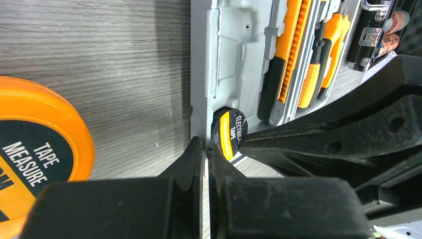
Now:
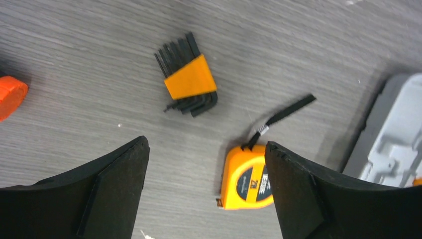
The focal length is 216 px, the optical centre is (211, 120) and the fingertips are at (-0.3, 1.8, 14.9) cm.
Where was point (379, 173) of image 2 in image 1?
[239, 44]
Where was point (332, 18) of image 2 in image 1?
out of view
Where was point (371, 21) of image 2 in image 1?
out of view
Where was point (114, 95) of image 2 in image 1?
out of view
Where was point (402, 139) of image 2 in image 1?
out of view
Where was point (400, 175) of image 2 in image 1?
[262, 35]
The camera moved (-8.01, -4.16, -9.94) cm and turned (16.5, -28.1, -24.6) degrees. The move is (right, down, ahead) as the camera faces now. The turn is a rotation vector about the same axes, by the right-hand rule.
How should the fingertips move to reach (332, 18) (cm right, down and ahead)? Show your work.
In image 1: out of view, so can't triangulate
Depth ≈ 17.4 cm
Right of the camera ≈ 9.9 cm
Down from the camera ≈ -8.3 cm
Offset = (right, down, depth) − fingertips = (9.9, -8.3, 17.4) − (-0.3, 1.8, 14.9) = (10.2, -10.1, 2.5) cm
Between the fingers? no
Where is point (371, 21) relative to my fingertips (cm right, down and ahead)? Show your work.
In image 1: out of view, so can't triangulate
Depth ≈ 18.0 cm
Right of the camera ≈ 13.6 cm
Down from the camera ≈ -8.4 cm
Offset = (right, down, depth) − fingertips = (13.6, -8.4, 18.0) − (-0.3, 1.8, 14.9) = (13.9, -10.2, 3.1) cm
Between the fingers? no
